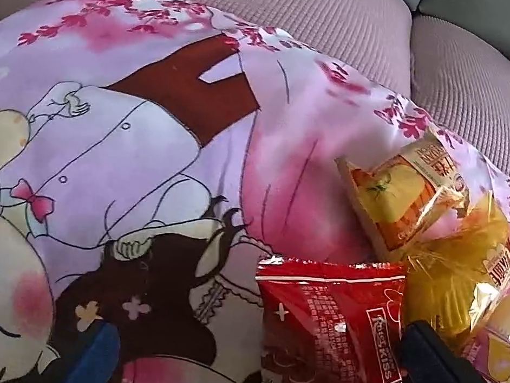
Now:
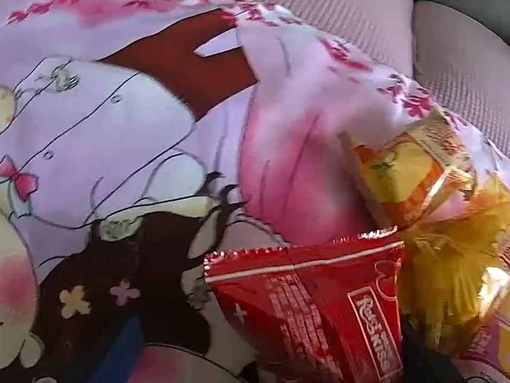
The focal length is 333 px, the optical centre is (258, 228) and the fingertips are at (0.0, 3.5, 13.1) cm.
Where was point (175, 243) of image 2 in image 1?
[183, 262]
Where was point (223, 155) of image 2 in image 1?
[227, 180]
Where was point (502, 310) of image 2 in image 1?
[492, 322]
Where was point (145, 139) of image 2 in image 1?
[154, 164]
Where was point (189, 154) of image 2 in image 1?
[195, 179]
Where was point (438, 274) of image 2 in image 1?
[430, 290]
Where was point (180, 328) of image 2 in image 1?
[187, 341]
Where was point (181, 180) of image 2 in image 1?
[188, 204]
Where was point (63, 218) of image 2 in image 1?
[78, 239]
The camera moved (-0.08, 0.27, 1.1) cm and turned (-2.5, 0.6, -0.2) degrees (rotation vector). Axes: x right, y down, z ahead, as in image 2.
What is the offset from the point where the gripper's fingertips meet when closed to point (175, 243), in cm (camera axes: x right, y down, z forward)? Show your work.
Match in image 1: (183, 262)
Lens distortion: small
With the camera's turn undone = (183, 262) rotated by (2.5, -0.6, 0.2) degrees = (180, 247)
Parallax in x = 180 - 175 = 5 px, too small to triangulate
Estimated depth ≈ 13.1 cm
Right of the camera = (x - centre x) · depth / focal length = (175 - 258) · 13.1 / 333 = -3.3 cm
Down from the camera = (y - centre y) · depth / focal length = (243 - 228) · 13.1 / 333 = 0.6 cm
Offset = (right, down, depth) - fingertips = (-3.3, 0.6, 13.1) - (0.0, 3.5, 13.1) = (-3.3, -2.9, 0.0) cm
Would closing now pinch that exact spot? no
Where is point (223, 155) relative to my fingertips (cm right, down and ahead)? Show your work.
Match in image 1: (227, 180)
Lens distortion: small
With the camera's turn undone = (227, 180) rotated by (2.5, -0.6, 0.2) degrees = (223, 165)
Parallax in y = 165 - 155 = 10 px
Pixels from centre = 165 - 228 = -63 px
Depth = (focal length · move down - pixels from centre · move ahead) / parallax = (333 · 0.27 - (-63) · 1.1) / 10 = (89.91 - (-69.3)) / 10 = 159.21 / 10 = 15.9 cm
Right of the camera = (x - centre x) · depth / focal length = (223 - 258) · 15.9 / 333 = -1.7 cm
Down from the camera = (y - centre y) · depth / focal length = (155 - 228) · 15.9 / 333 = -3.5 cm
Offset = (right, down, depth) - fingertips = (-1.7, -3.5, 15.9) - (0.0, 3.5, 13.1) = (-1.7, -7.0, 2.8) cm
Would closing now pinch that exact spot? no
